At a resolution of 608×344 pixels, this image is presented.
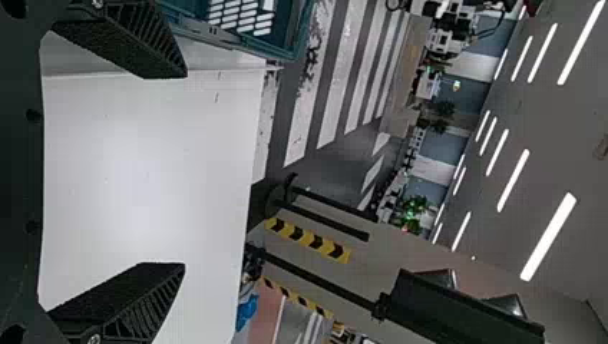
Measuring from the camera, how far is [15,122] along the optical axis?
4.80 inches

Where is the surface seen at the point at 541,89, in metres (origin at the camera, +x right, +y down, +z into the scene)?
(4.605, -1.575, 5.981)

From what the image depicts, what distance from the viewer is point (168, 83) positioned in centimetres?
42.4

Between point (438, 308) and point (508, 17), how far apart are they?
14983mm

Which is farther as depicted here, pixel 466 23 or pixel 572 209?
pixel 466 23

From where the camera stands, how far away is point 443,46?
8093 mm

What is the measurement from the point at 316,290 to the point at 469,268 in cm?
137.1

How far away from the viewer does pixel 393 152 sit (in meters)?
10.726

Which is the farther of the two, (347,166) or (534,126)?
(534,126)

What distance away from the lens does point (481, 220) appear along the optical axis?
6798mm

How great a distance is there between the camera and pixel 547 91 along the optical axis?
5.618m

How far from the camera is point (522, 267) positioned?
396.7 centimetres

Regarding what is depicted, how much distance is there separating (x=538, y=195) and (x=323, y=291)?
356.7 cm

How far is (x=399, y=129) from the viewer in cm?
660.8

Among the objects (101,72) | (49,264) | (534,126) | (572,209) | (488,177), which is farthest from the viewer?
(488,177)

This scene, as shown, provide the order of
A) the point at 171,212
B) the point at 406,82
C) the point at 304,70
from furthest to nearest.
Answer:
the point at 406,82
the point at 304,70
the point at 171,212

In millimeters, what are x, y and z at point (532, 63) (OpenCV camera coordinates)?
(5470, -2561, 7371)

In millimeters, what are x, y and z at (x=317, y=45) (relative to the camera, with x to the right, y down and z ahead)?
(111, -1035, 2557)

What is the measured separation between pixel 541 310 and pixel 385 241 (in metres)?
1.265

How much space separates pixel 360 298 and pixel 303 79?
170.5 cm

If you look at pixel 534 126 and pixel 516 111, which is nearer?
pixel 534 126

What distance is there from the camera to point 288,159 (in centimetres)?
283.4

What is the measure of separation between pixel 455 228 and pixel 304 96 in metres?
8.142
